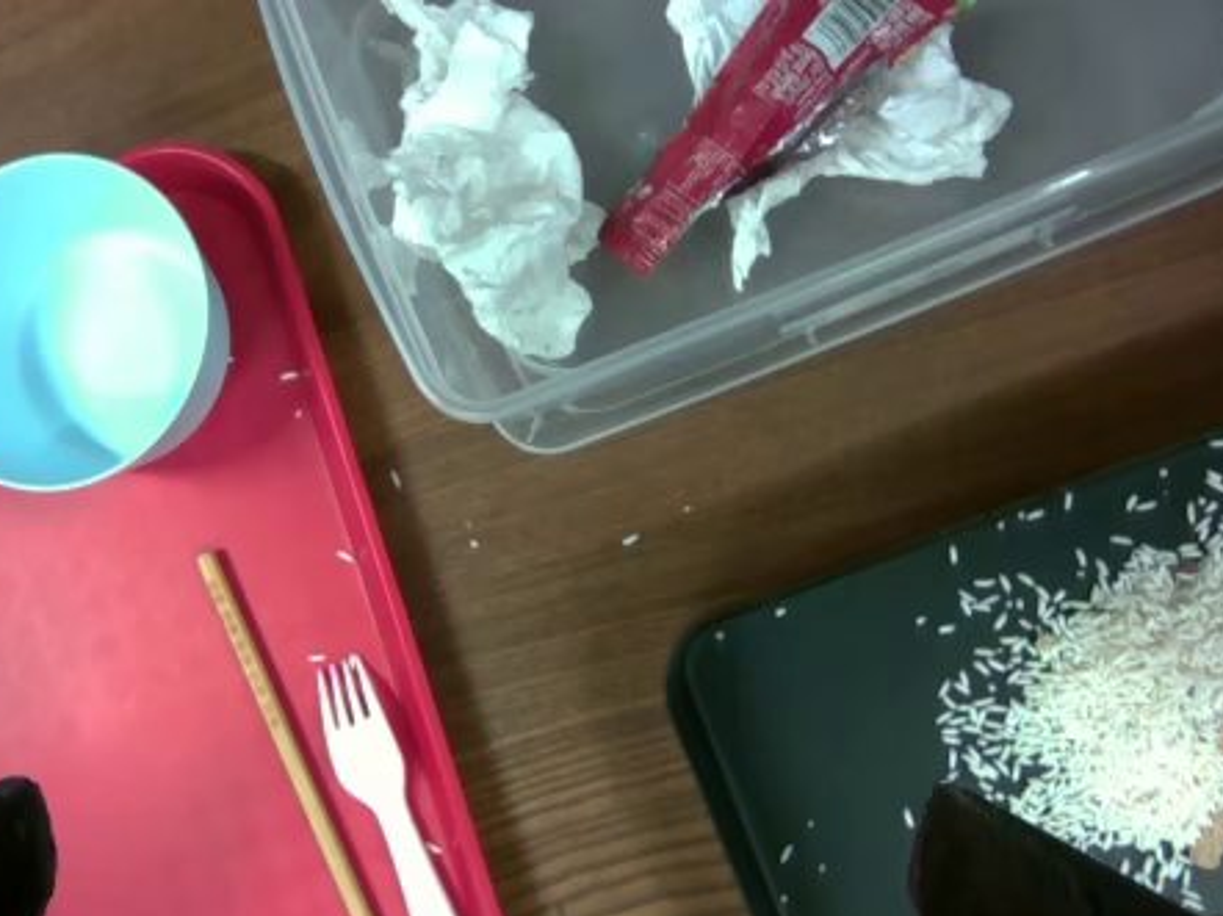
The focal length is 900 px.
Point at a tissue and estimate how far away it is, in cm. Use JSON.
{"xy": [493, 217], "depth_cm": 29.4}
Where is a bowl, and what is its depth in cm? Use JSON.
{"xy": [62, 305], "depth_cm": 35.8}
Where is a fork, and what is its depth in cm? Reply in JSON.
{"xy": [358, 731], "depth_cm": 33.1}
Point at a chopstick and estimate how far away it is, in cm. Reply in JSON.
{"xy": [247, 651], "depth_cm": 34.3}
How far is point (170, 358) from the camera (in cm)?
35.2
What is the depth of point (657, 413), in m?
0.326
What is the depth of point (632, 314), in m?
0.326
